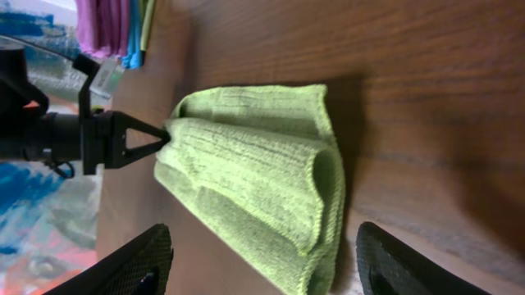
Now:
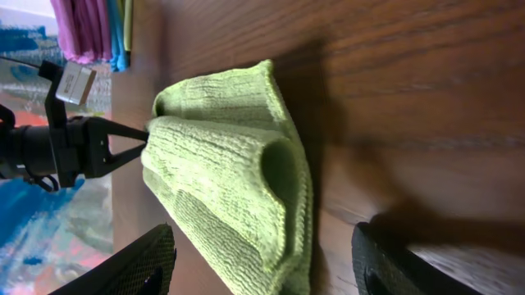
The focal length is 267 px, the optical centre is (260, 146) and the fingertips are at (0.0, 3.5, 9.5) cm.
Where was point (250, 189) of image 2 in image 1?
[296, 187]
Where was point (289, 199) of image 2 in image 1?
[325, 197]
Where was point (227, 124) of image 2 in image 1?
[267, 132]
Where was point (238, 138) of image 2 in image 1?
[290, 144]
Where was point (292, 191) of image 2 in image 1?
[328, 191]
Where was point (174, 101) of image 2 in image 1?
[199, 105]
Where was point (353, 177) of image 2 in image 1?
[383, 184]
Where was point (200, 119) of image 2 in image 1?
[234, 124]
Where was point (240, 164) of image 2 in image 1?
[293, 165]
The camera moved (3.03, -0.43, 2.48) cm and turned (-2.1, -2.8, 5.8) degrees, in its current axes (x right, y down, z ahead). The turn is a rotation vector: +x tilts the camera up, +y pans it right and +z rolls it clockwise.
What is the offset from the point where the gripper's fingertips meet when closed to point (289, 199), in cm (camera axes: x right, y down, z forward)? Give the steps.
In image 1: (325, 197)
Lens distortion: small
Without the rotation = (325, 197) rotated by (2.1, 2.8, -5.8) degrees = (343, 180)
Parallax in x = 343 - 289 = 54 px
Pixels from centre = 343 - 260 = 83 px
Depth = (focal length * move right - pixels from centre * move ahead) / parallax = (267 * 3.03 - 83 * 2.48) / 54 = (809.01 - 205.84) / 54 = 603.17 / 54 = 11.2 cm
Right of the camera = (x - centre x) * depth / focal length = (289 - 260) * 11.2 / 267 = 1.2 cm
Down from the camera = (y - centre y) * depth / focal length = (199 - 146) * 11.2 / 267 = 2.2 cm
From the fingertips = (right, down, depth) - fingertips = (1.2, 2.2, 11.2) - (0.0, 3.5, 9.5) = (1.2, -1.3, 1.7) cm
Would the fingertips close on that exact spot? no
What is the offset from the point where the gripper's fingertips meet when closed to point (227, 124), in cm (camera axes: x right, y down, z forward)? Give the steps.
In image 1: (267, 132)
Lens distortion: small
Without the rotation = (267, 132) rotated by (2.1, 2.8, -5.8) degrees = (278, 121)
Parallax in x = 278 - 227 = 51 px
Pixels from centre = 278 - 260 = 18 px
Depth = (focal length * move right - pixels from centre * move ahead) / parallax = (267 * 3.03 - 18 * 2.48) / 51 = (809.01 - 44.64) / 51 = 764.37 / 51 = 15.0 cm
Right of the camera = (x - centre x) * depth / focal length = (227 - 260) * 15.0 / 267 = -1.9 cm
Down from the camera = (y - centre y) * depth / focal length = (124 - 146) * 15.0 / 267 = -1.2 cm
From the fingertips = (right, down, depth) - fingertips = (-1.9, -1.2, 15.0) - (0.0, 3.5, 9.5) = (-1.9, -4.7, 5.5) cm
Would the fingertips close on that exact spot? no
